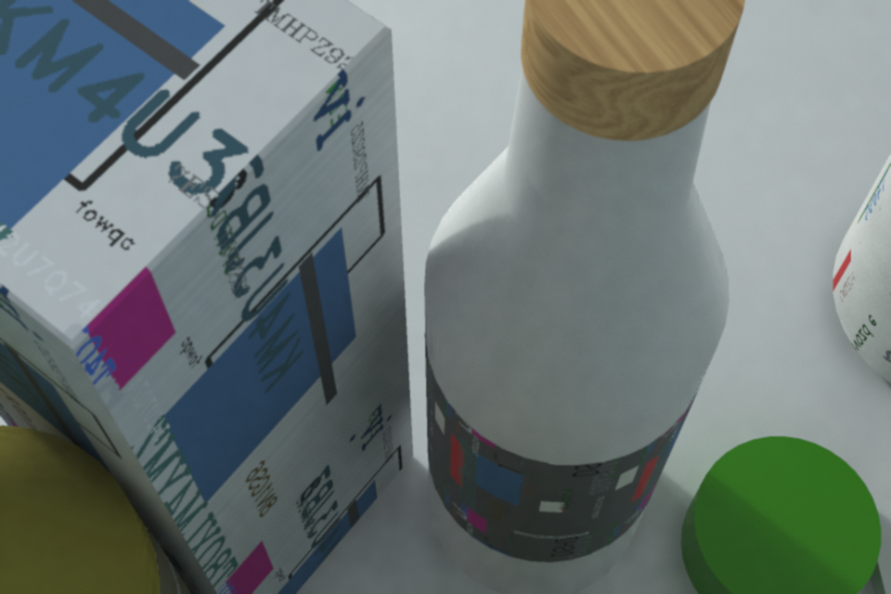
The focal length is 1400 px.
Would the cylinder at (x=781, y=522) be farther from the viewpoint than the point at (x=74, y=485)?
yes
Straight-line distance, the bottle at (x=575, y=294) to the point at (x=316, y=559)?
170mm
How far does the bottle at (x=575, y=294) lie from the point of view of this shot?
239mm
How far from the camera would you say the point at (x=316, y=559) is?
383mm
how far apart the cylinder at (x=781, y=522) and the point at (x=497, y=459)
116mm
